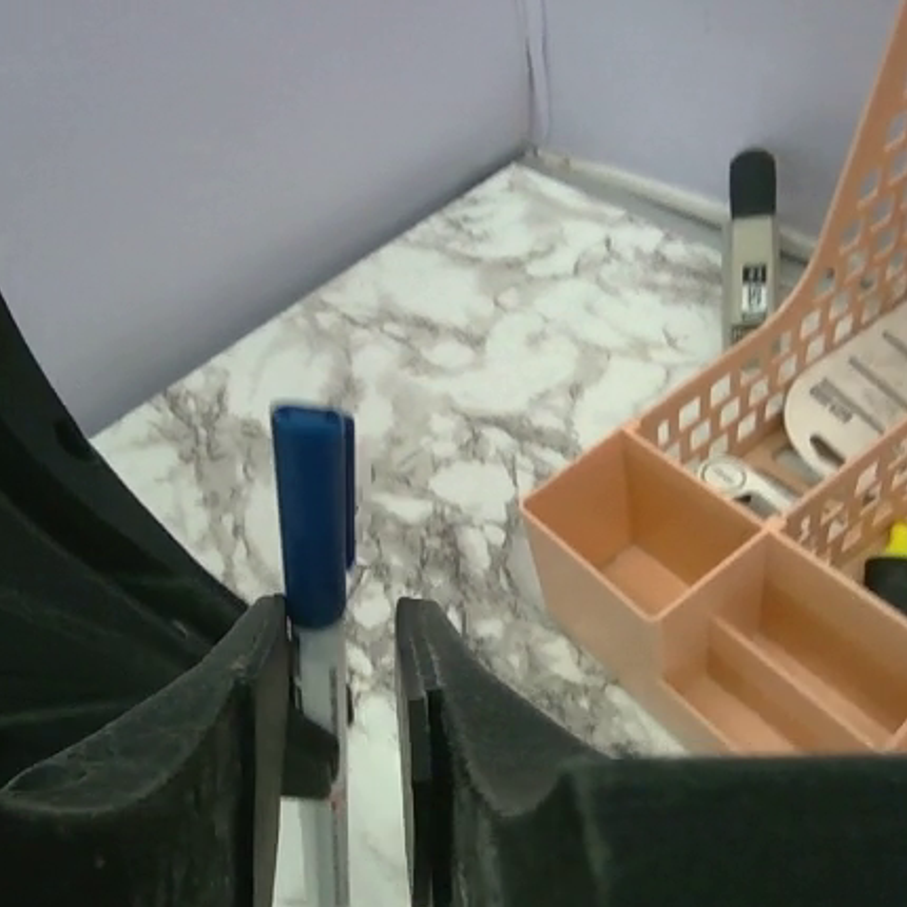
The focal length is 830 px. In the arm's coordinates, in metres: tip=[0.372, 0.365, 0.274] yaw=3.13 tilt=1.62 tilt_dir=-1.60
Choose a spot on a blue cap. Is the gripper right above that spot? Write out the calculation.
Blue cap: pixel (311, 437)
Where the gripper would land: (345, 611)
Gap right in the picture ≈ 0.005 m (measured parallel to the ground, though from here the point appears left of the landing spot)
Gap up in the picture ≈ 0.007 m
Picture right, in the arm's axes = (cos(yaw), sin(yaw)) = (cos(3.13), sin(3.13)) = (-1.000, 0.012)
Picture up, in the arm's axes = (-sin(yaw), cos(yaw)) = (-0.012, -1.000)
Move = gap right · picture right + gap up · picture up = 0.005 · (-1.000, 0.012) + 0.007 · (-0.012, -1.000) = (-0.005, -0.007) m
Goal = tip + move = (0.372, 0.365) + (-0.005, -0.007) = (0.367, 0.358) m
Length of the move = √((-0.005)² + (-0.007)²) = 0.009 m
Lined up (within 0.02 m)? 0.009 < 0.02, so yes
